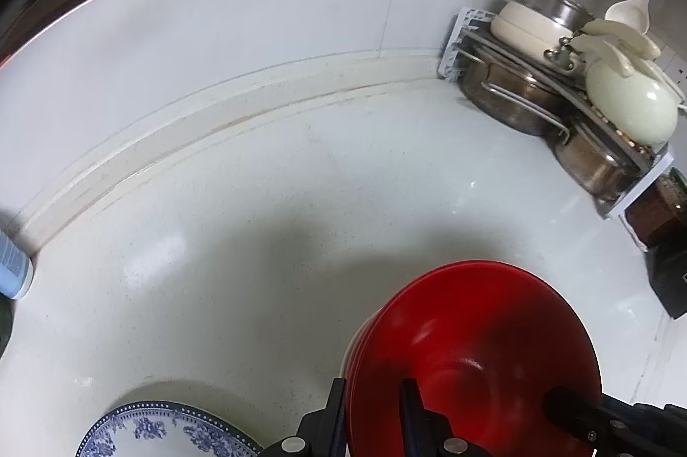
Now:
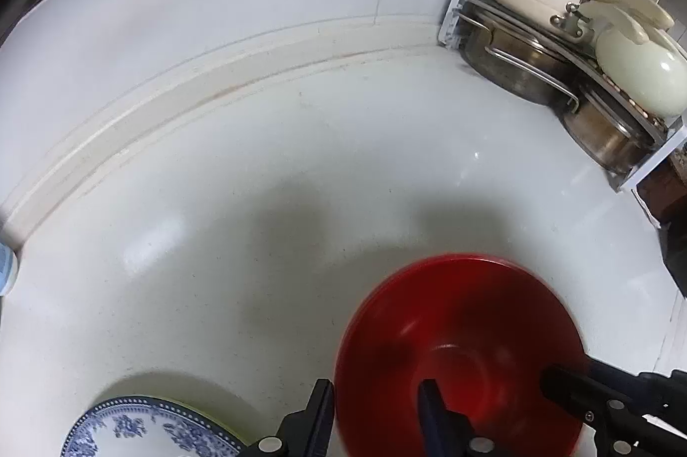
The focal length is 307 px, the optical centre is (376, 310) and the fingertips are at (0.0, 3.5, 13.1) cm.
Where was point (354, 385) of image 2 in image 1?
[363, 393]
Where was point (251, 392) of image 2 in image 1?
[263, 402]
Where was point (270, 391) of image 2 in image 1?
[281, 401]
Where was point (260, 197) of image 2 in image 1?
[272, 226]
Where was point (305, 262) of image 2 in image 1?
[313, 285]
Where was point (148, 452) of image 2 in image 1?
[168, 453]
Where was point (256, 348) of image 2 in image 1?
[267, 362]
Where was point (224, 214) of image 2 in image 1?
[238, 240]
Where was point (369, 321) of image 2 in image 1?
[382, 328]
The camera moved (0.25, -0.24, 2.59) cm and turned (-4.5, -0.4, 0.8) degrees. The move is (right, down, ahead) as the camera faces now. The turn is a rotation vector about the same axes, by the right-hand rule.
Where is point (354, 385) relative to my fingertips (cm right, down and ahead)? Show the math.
Same point in image 1: (363, 393)
Lens distortion: small
With the camera's turn undone = (363, 393) rotated by (4.5, 0.4, -0.8) degrees = (366, 368)
Parallax in y = 368 - 385 = -17 px
Pixels from centre = 368 - 310 = 58 px
Depth = (focal length * move down - pixels from centre * move ahead) / parallax = (307 * (-0.24) - 58 * 2.59) / (-17) = (-73.68 - 150.22) / (-17) = -223.9 / (-17) = 13.2 cm
Right of the camera = (x - centre x) * depth / focal length = (354 - 376) * 13.2 / 307 = -0.9 cm
Down from the camera = (y - centre y) * depth / focal length = (385 - 310) * 13.2 / 307 = 3.2 cm
From the fingertips = (right, down, depth) - fingertips = (-0.9, 3.2, 13.2) - (0.0, 3.5, 13.1) = (-0.9, -0.3, 0.1) cm
Would closing now pinch that exact spot? yes
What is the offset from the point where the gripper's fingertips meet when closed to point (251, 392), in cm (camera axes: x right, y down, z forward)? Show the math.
Same point in image 1: (263, 402)
Lens distortion: too large to triangulate
Depth by eye: about 17.9 cm
Right of the camera: about -8.0 cm
Down from the camera: about 5.2 cm
From the fingertips = (right, down, depth) - fingertips = (-8.0, 5.2, 17.9) - (0.0, 3.5, 13.1) = (-8.0, 1.7, 4.8) cm
Would closing now pinch that exact spot? no
